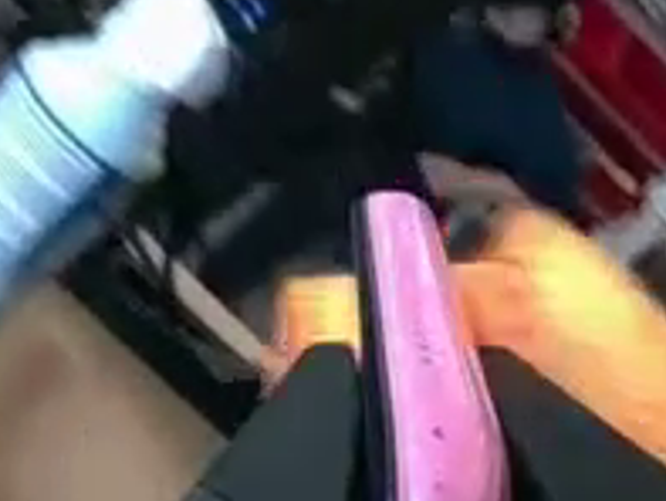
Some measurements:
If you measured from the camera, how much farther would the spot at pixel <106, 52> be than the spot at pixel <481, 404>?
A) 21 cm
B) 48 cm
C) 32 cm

C) 32 cm

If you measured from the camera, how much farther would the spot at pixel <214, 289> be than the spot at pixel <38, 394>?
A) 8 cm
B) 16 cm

B) 16 cm

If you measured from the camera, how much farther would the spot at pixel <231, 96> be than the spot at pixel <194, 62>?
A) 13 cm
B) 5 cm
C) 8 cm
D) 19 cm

D) 19 cm

